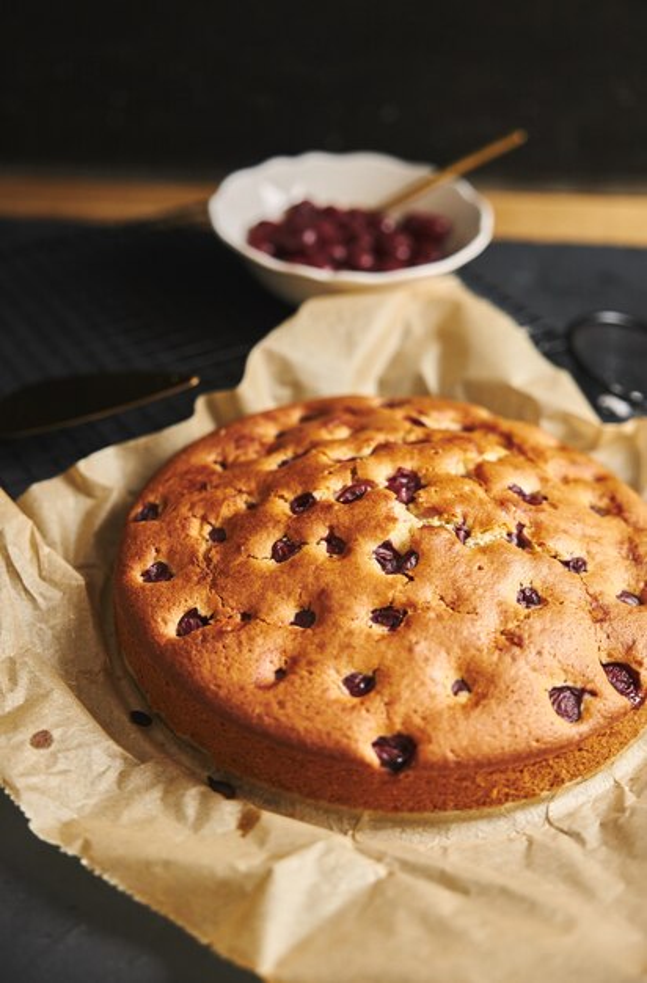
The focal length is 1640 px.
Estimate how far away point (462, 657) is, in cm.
66.3
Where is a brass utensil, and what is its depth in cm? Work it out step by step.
Pixel: (456, 170)
Edge pixels: (379, 208), (526, 134)
Size in pixels = sqrt((526 - 379)**2 + (208 - 134)**2) = 165 px
Real size ~ 9.2 cm
Depth = focal length * real size / size in pixels = 1640 * 9.2 / 165 = 91.4 cm
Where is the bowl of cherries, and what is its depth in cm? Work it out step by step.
Pixel: (344, 222)
Edge pixels: (209, 215), (492, 228)
Size in pixels = sqrt((492 - 209)**2 + (228 - 215)**2) = 283 px
Real size ~ 15.9 cm
Depth = focal length * real size / size in pixels = 1640 * 15.9 / 283 = 92.1 cm
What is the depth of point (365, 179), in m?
0.961
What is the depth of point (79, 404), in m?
0.803
